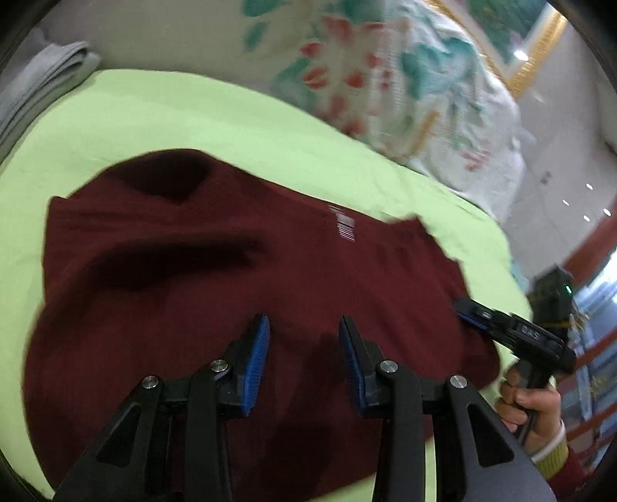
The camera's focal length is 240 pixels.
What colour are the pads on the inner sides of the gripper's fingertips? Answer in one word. Blue
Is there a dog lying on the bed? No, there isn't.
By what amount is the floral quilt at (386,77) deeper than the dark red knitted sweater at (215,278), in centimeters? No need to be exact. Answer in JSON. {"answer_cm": 17}
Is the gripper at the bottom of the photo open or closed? The gripper is open.
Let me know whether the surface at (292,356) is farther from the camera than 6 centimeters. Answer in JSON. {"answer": true}
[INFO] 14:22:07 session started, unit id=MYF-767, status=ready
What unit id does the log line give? MYF-767
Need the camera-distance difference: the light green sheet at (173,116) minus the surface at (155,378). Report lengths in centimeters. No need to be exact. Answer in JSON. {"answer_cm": 14}
